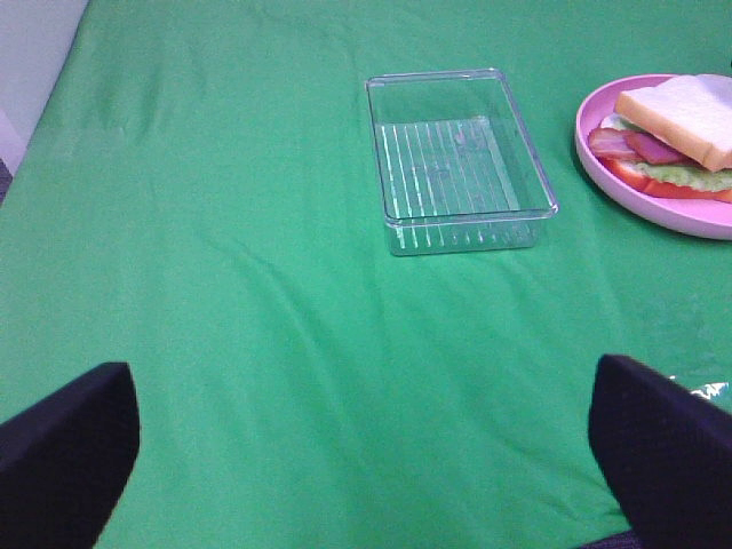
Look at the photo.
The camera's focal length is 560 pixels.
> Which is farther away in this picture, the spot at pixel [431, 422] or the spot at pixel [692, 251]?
The spot at pixel [692, 251] is farther.
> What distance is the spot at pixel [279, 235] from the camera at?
The spot at pixel [279, 235] sits about 47.8 cm away.
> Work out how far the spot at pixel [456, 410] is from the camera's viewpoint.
It's 37.8 cm away.
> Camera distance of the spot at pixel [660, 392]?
Around 9.9 cm.
